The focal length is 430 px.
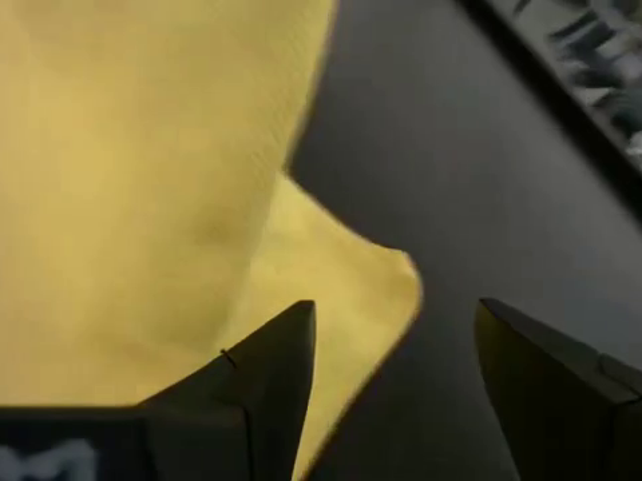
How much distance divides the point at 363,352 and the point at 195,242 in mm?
67

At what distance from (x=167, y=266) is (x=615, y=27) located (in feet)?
10.70

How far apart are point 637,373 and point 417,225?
15.3 centimetres

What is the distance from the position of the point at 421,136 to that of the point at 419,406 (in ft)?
0.57

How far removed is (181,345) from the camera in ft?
0.43

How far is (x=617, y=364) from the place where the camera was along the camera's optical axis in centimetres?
6.7

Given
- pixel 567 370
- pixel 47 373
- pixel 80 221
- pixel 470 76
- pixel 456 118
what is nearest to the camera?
pixel 567 370

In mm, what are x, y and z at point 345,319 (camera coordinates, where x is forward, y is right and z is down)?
(156, 9, 28)

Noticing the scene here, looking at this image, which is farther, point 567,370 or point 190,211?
point 190,211

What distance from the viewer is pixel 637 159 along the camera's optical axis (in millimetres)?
368

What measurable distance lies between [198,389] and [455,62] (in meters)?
0.38

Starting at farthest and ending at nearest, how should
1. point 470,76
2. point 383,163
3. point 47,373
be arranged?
point 470,76 > point 383,163 > point 47,373

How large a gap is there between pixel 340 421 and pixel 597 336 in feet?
0.55

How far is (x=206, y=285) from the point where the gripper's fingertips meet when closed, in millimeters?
61

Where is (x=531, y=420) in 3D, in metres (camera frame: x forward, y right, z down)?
(0.075, 0.038, 0.032)

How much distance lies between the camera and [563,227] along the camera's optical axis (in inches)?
11.06

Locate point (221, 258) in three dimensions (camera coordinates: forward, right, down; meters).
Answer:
(0.138, -0.031, 0.006)

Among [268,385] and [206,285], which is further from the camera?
[206,285]

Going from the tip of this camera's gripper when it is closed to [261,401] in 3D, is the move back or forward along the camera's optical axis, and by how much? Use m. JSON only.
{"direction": "back", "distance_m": 0.045}

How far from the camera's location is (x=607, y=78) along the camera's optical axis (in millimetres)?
2530

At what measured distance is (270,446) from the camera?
0.07 metres

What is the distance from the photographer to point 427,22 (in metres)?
0.41

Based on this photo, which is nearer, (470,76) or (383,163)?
(383,163)

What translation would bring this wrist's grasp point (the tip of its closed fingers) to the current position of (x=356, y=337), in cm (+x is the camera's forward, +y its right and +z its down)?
(4.5, -0.6, 1.5)

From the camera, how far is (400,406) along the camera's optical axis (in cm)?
14.9

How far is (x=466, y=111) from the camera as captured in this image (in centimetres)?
32.2

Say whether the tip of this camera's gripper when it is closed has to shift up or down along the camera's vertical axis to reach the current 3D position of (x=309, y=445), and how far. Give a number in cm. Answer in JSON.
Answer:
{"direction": "down", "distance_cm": 4.1}
